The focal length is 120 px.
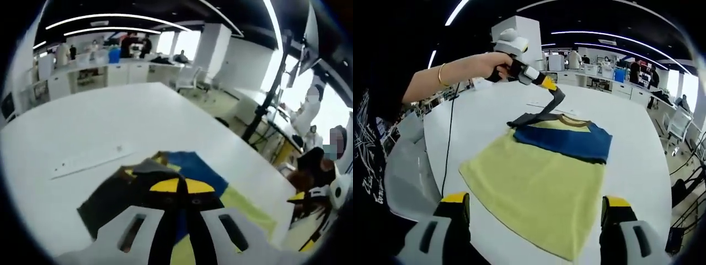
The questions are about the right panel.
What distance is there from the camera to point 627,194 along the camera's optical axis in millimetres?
184

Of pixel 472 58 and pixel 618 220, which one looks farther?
pixel 472 58

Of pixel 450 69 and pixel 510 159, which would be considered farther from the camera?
pixel 510 159

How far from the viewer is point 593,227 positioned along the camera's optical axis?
152mm

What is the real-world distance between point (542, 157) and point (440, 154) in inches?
15.69

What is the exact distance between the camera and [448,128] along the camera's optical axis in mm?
514

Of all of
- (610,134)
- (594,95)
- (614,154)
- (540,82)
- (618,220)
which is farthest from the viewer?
(594,95)

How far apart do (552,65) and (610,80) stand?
123.2 centimetres

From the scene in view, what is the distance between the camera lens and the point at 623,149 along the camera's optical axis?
296mm

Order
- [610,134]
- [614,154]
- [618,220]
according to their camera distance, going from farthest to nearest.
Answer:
[610,134] > [614,154] > [618,220]

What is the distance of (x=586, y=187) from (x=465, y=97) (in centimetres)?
138.9

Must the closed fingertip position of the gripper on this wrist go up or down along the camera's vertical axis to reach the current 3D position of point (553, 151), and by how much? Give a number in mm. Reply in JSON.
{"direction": "up", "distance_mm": 28}

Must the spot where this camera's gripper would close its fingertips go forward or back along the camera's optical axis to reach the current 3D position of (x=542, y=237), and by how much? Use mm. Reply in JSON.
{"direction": "forward", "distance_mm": 26}

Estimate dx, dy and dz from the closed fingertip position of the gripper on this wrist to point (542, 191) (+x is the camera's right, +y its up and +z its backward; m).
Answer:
(0.004, -0.050, -0.101)

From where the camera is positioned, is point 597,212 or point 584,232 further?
point 597,212

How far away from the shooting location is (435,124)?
0.61m

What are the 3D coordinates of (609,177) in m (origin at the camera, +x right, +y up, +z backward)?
(0.185, -0.087, -0.232)

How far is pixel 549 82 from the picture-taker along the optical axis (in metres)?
0.25

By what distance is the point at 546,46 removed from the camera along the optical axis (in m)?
5.30

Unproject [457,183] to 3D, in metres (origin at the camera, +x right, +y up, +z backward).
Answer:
(-0.212, -0.114, -0.252)

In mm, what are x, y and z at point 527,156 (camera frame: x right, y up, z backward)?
(-17, -39, -315)

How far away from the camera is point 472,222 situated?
17.3cm

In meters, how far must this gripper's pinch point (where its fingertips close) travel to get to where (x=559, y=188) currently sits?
0.12

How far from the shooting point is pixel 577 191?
0.22 m

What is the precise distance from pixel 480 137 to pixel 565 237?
1.372ft

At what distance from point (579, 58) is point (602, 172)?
450.7 cm

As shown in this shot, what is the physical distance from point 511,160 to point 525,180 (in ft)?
0.25
